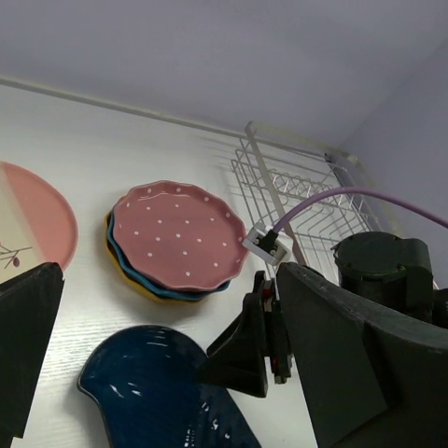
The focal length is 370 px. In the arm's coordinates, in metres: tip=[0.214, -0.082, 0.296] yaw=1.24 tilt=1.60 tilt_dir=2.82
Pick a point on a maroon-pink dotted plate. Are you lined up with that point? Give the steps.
Maroon-pink dotted plate: pixel (178, 233)
Spot straight below the gripper: (49, 425)
Gap right in the picture ≈ 0.116 m
Gap up in the picture ≈ 0.249 m
Picture right, in the arm's axes = (cos(yaw), sin(yaw)) = (cos(1.24), sin(1.24)) = (0.325, 0.946)
Picture up, in the arm's axes = (-sin(yaw), cos(yaw)) = (-0.946, 0.325)
Move = gap right × picture right + gap up × picture up = 0.116 × (0.325, 0.946) + 0.249 × (-0.946, 0.325) = (-0.198, 0.191) m
Target = tip + move = (0.214, -0.082) + (-0.198, 0.191) = (0.016, 0.109) m
Length of the move = √((-0.198)² + 0.191²) = 0.275 m
Lined up (within 0.02 m)? 0.275 ≥ 0.02, so no
